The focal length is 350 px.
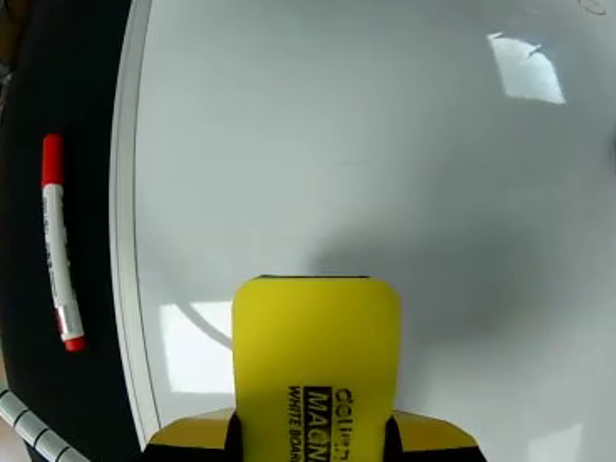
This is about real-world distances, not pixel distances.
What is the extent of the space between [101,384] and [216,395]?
82mm

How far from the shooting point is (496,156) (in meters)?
0.18

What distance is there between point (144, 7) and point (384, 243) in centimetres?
23.6

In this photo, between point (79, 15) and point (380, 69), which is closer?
point (380, 69)

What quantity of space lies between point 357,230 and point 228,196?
69mm

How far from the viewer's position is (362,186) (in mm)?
181

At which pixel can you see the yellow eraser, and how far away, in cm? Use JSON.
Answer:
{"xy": [313, 389], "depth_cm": 9.0}

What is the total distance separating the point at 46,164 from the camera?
186 millimetres

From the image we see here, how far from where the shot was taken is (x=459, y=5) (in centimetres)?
19.3

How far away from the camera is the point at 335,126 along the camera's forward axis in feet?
0.61

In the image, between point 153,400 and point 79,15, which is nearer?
point 153,400

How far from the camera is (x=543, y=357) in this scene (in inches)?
6.55

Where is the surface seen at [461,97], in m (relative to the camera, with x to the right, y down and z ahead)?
(0.090, -0.080, 0.185)

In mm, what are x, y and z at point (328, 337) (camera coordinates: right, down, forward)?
(6, 29, 92)

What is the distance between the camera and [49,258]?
17.8cm

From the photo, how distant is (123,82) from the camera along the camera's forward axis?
7.67 inches

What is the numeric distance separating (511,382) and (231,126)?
0.22m

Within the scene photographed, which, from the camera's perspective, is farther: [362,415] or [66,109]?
[66,109]
